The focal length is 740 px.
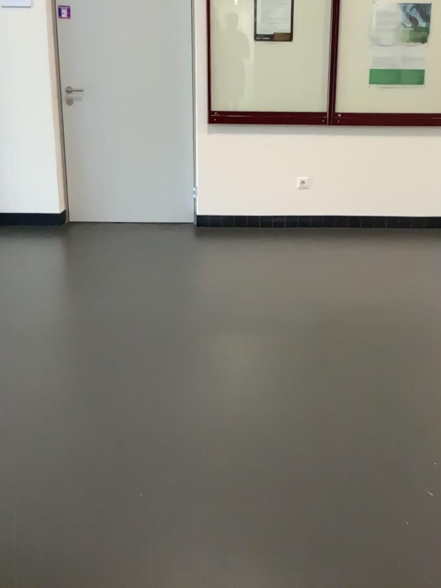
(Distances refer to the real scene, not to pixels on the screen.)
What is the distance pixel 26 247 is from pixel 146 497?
2.98 m

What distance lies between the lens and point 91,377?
320 centimetres

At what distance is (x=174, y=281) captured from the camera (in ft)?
14.4

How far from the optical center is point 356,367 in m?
3.29

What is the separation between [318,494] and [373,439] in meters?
0.41

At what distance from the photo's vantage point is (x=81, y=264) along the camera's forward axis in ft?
15.4

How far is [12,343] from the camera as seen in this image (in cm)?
354

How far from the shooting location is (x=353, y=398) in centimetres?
301

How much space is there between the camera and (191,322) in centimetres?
380

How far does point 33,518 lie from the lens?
231 centimetres

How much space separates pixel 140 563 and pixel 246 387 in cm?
111

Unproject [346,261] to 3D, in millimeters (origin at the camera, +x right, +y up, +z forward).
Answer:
(830, 218, 4810)

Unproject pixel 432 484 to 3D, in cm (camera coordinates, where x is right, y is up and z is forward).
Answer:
(70, -63, 244)

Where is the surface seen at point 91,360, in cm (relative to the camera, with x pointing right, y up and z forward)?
(-57, -30, 336)

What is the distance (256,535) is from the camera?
7.26 feet
